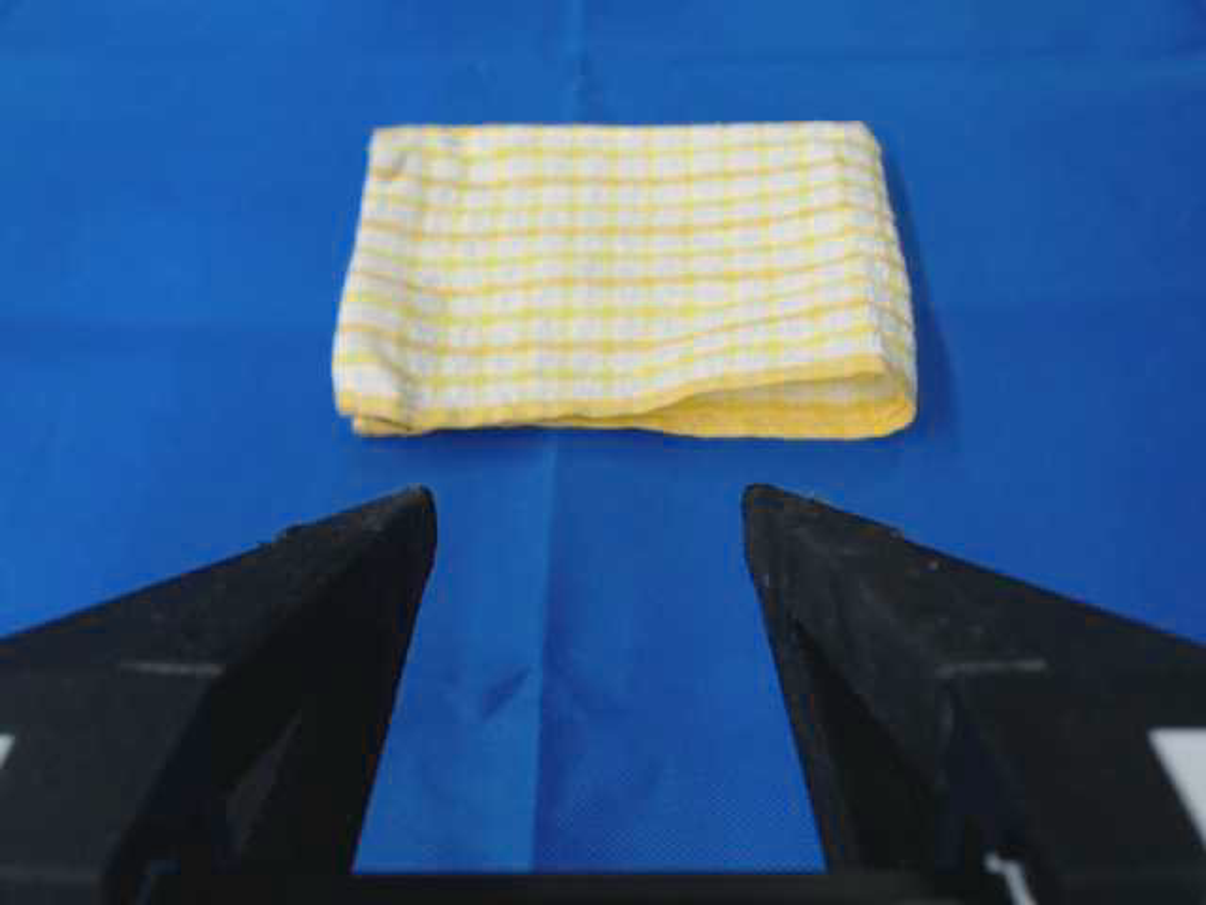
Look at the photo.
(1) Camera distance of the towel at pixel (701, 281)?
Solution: 40.0 cm
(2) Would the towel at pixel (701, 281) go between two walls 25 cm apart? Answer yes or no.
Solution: Yes
